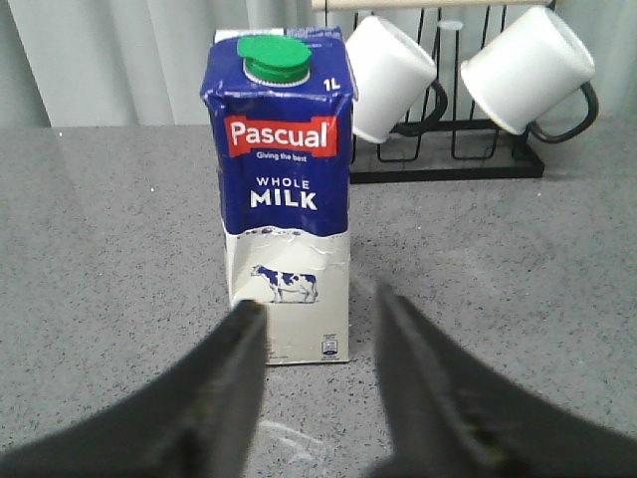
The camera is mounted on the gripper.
Input: Camera-relative depth: does the milk carton located at (x=277, y=92) move closer or farther to get to the black rack located at (x=463, y=148)?
Output: Farther.
Input: In terms of width, is the milk carton located at (x=277, y=92) smaller than 10 cm? (Y/N)
Output: Y.
Input: Move the cup, not the camera: which way, horizontally, gets it centred in the image?
Output: Left.
Input: left or right: which way does the black rack located at (x=463, y=148) go to reach the milk carton located at (x=277, y=92)?
Output: Left.
